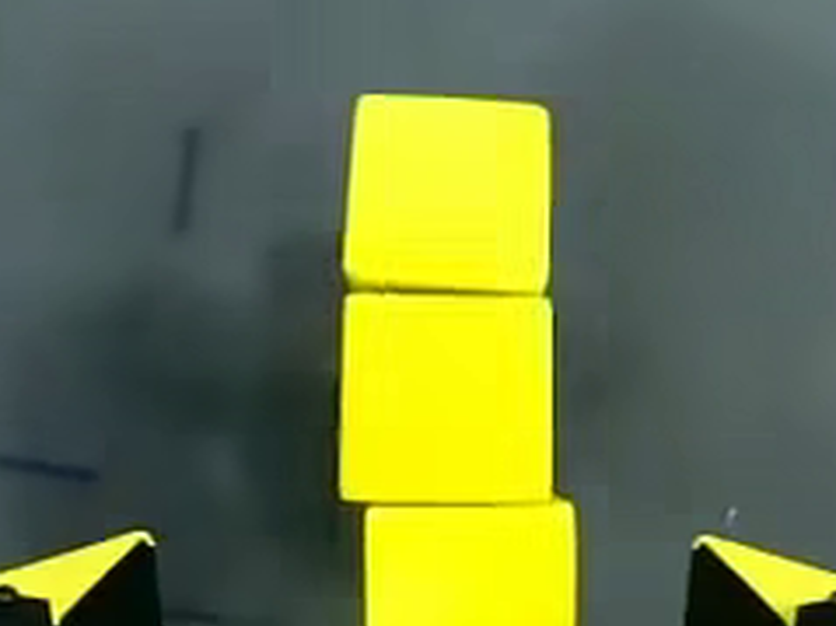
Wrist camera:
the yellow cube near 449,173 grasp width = 3 centimeters.
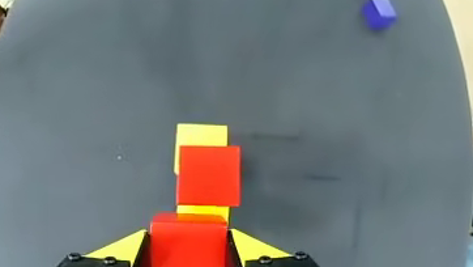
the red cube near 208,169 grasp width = 3 centimeters.
